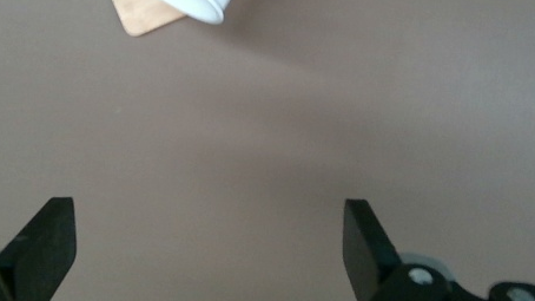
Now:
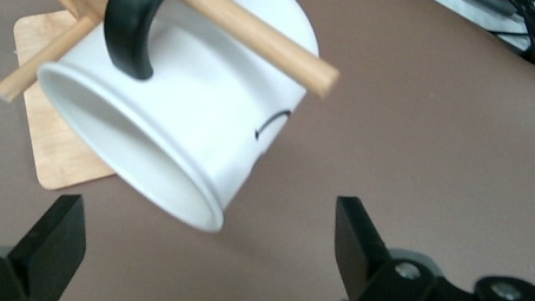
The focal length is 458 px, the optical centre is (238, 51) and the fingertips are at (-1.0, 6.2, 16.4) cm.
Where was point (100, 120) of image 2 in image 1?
out of view
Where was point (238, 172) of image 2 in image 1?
out of view
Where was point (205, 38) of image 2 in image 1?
out of view
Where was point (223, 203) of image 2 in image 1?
[221, 4]
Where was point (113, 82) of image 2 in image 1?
out of view
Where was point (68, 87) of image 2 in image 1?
out of view
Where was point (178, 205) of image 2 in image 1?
[198, 11]
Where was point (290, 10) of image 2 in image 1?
out of view
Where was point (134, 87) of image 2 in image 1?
out of view
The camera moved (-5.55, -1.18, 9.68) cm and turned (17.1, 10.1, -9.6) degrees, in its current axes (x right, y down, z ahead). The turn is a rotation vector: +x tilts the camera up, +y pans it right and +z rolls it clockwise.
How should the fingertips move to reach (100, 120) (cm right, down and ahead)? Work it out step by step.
In image 1: out of view, so can't triangulate
Depth by eye ≈ 21.8 cm
Right of the camera = (x - centre x) * depth / focal length = (100 - 238) * 21.8 / 458 = -6.6 cm
Down from the camera = (y - centre y) * depth / focal length = (120 - 51) * 21.8 / 458 = 3.3 cm
From the fingertips = (right, down, depth) - fingertips = (-6.6, 3.3, 21.8) - (-1.0, 6.2, 16.4) = (-5.6, -2.9, 5.4) cm
If I closed now, would that point be between the fingertips? no
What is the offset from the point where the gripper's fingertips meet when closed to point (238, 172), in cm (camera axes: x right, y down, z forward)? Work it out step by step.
In image 1: out of view, so can't triangulate
Depth by eye ≈ 17.2 cm
Right of the camera = (x - centre x) * depth / focal length = (238 - 238) * 17.2 / 458 = 0.0 cm
Down from the camera = (y - centre y) * depth / focal length = (172 - 51) * 17.2 / 458 = 4.5 cm
From the fingertips = (right, down, depth) - fingertips = (0.0, 4.5, 17.2) - (-1.0, 6.2, 16.4) = (1.0, -1.7, 0.8) cm
If I closed now, would that point be between the fingertips? maybe
